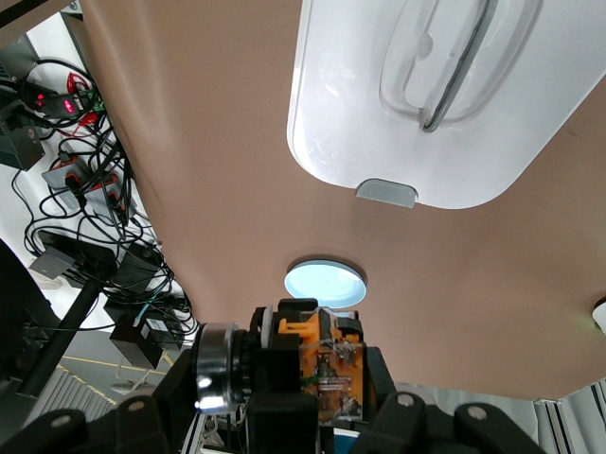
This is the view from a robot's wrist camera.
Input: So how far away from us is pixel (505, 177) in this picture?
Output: The camera is 36.4 cm from pixel (505, 177).
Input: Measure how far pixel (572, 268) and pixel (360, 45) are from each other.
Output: About 65.2 cm.
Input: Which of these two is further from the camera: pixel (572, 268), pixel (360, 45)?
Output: My answer is pixel (572, 268).
